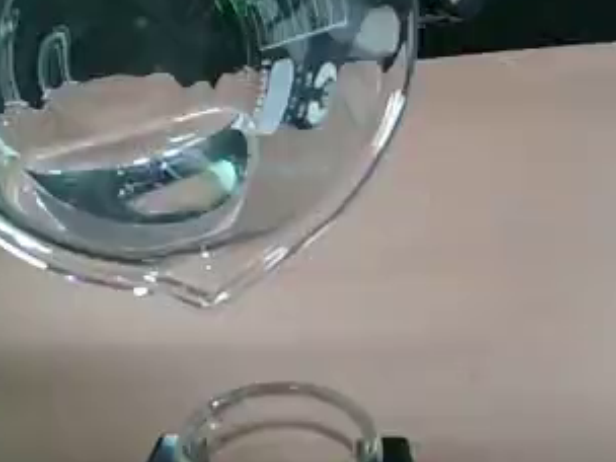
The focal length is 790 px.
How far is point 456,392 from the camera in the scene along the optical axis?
0.446 metres

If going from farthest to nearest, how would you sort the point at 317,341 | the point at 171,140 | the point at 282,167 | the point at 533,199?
the point at 533,199, the point at 317,341, the point at 171,140, the point at 282,167

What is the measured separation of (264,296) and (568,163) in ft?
1.150

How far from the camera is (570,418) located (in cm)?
41.2

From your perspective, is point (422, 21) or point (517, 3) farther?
point (517, 3)

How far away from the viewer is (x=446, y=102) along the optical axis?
1.015 m

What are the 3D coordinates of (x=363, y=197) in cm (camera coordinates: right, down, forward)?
(5.4, -3.2, 74.8)

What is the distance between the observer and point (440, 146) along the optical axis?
852 mm

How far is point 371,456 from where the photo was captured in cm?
13.8

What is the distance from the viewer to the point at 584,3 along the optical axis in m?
1.204

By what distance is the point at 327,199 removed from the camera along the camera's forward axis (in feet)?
0.635

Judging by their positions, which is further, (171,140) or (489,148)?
(489,148)

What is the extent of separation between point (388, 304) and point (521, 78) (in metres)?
0.650

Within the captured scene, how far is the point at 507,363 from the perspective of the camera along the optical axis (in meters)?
0.464

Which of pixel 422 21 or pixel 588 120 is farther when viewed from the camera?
pixel 588 120

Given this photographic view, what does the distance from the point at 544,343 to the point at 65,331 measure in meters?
0.334

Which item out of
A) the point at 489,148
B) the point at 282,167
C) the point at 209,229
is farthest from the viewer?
the point at 489,148

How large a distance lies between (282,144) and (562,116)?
2.527ft

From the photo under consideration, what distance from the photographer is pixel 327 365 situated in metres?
0.490

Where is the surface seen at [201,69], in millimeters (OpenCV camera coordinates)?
(-35, -53, 256)

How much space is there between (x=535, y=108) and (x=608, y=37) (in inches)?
14.81

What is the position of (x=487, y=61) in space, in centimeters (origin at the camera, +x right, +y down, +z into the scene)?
(28.2, -26.6, 121.2)

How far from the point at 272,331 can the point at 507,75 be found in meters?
0.716
